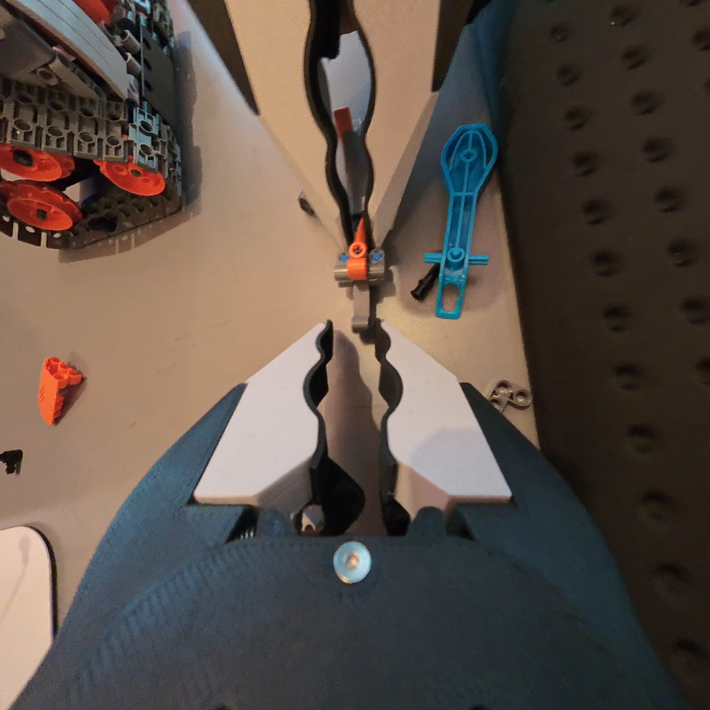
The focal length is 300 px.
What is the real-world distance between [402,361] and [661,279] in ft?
0.326

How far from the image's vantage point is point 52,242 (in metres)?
0.216

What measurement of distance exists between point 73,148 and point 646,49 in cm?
26.7

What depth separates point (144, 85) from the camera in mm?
175

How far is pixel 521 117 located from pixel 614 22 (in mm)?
49

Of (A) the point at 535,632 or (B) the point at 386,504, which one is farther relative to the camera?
(B) the point at 386,504

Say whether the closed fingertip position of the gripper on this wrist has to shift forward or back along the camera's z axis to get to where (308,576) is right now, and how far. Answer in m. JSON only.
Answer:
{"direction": "back", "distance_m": 0.104}

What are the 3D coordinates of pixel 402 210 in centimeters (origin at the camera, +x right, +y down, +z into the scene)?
(2.6, -7.8, 16.1)

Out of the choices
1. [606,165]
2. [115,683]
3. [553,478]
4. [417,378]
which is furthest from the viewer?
[606,165]

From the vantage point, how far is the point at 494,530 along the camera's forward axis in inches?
2.24

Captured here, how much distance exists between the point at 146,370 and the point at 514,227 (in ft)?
0.731

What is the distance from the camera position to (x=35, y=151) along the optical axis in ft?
0.531

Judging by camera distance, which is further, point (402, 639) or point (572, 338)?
point (572, 338)

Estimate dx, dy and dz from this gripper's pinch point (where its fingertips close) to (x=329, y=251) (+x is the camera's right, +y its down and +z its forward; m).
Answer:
(-0.014, -0.043, 0.017)

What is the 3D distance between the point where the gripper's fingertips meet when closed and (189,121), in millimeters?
200

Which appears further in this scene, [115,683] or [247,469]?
[247,469]

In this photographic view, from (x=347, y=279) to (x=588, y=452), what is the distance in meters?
0.120

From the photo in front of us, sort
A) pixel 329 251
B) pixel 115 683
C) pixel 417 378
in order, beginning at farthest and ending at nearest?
pixel 329 251 > pixel 417 378 > pixel 115 683

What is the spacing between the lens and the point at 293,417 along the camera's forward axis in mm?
82

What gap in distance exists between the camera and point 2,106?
0.476 ft

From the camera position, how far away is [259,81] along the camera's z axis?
0.100 metres

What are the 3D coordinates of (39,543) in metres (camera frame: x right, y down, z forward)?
(-0.198, 0.118, 0.187)

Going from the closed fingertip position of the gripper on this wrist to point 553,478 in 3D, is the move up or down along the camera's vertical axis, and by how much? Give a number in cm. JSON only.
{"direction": "down", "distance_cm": 4.3}

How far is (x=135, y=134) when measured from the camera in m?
0.165

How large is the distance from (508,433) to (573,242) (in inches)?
3.55

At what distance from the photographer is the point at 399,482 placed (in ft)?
0.230

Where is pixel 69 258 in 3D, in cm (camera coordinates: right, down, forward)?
(-21.4, -7.2, 22.3)
